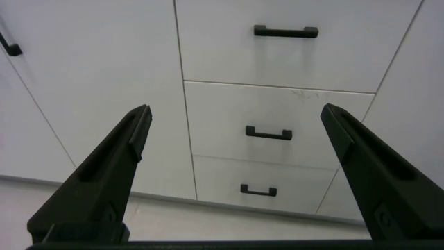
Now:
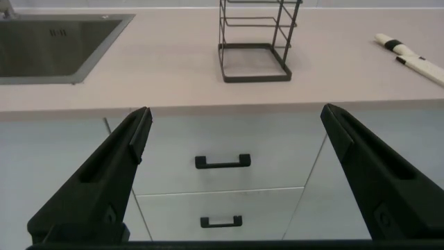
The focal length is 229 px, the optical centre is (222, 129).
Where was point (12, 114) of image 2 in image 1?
out of view
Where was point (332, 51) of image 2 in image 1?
out of view
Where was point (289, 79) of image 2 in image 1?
out of view
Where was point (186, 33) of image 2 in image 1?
out of view
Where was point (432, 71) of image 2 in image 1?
out of view
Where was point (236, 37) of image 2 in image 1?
out of view
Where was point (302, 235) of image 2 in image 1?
hidden
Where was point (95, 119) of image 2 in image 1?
out of view
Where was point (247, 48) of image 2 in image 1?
out of view
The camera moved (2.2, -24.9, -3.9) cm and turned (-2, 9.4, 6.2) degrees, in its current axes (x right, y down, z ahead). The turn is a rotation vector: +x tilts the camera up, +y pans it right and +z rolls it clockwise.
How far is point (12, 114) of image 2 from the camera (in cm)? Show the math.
Same point in image 1: out of view, so can't triangulate
Depth by eye ~ 32.3 cm
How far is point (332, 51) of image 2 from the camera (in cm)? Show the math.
Same point in image 1: out of view, so can't triangulate
Depth by eye ~ 50.7 cm
